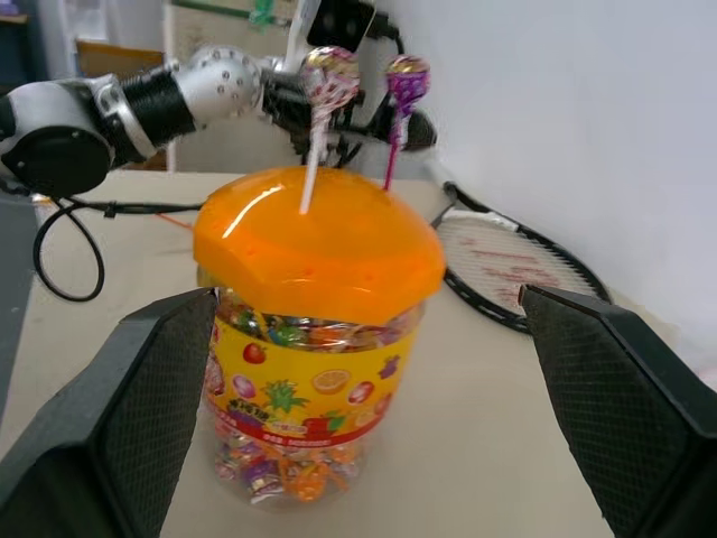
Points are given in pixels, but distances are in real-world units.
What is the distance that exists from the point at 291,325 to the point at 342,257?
0.044 m

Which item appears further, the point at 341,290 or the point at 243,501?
the point at 243,501

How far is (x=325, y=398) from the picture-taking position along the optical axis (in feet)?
0.848

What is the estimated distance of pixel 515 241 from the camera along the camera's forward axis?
80.2cm

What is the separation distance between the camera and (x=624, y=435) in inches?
2.61

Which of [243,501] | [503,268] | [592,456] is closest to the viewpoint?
[592,456]

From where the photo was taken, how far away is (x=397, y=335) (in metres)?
0.252

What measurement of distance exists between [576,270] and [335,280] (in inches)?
25.57

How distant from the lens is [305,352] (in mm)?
237

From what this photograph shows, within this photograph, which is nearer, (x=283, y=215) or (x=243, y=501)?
(x=283, y=215)

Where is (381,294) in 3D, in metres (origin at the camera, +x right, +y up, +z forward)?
(0.016, -0.014, 0.226)

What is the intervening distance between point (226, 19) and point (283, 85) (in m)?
0.904

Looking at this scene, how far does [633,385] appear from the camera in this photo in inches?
2.54

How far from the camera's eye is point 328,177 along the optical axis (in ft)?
0.903

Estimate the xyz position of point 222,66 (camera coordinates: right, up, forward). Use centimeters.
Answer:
(-9.6, 15.0, 33.2)

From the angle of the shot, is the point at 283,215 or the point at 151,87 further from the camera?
the point at 151,87

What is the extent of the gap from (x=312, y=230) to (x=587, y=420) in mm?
172

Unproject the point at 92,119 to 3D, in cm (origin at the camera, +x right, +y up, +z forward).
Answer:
(-18.4, 10.5, 31.4)

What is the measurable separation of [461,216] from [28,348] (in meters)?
0.704

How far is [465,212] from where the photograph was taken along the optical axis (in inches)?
34.07

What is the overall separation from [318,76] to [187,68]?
0.592 ft

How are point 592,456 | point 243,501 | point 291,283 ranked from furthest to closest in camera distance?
point 243,501
point 291,283
point 592,456

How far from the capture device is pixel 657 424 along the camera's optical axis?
2.37 inches
